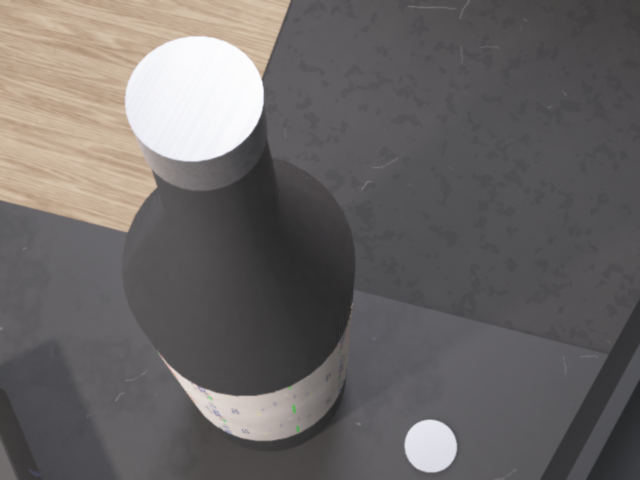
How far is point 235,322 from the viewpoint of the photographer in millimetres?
296

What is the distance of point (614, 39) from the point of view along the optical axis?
567mm

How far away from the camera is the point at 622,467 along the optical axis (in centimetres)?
48.5

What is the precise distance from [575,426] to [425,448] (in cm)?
7.2

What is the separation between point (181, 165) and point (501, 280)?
330mm

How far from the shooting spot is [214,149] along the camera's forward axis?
0.707ft

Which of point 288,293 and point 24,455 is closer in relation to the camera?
point 288,293

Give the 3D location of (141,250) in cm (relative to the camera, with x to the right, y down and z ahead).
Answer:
(-5.4, 0.3, 30.4)

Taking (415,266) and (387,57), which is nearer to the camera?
(415,266)

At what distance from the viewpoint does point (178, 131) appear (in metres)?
0.217

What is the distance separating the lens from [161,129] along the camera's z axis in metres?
0.217

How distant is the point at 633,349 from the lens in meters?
0.439

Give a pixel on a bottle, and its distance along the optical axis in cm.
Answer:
(235, 252), 27.2 cm

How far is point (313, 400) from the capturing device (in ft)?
1.318

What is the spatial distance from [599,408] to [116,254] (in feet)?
0.826

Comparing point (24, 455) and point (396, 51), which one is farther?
point (396, 51)

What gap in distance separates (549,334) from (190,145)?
1.102 feet

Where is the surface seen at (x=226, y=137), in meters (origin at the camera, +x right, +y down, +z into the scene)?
(-0.020, -0.022, 0.216)
